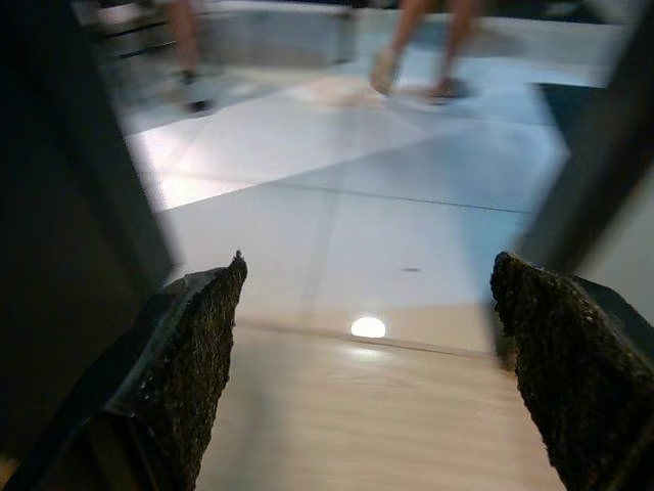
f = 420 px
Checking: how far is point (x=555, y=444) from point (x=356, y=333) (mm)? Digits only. 841
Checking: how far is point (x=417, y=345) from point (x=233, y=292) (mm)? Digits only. 834
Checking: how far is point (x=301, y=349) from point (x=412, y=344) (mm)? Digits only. 235
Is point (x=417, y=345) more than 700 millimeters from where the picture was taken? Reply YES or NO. YES.
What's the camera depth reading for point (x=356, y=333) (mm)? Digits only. 902
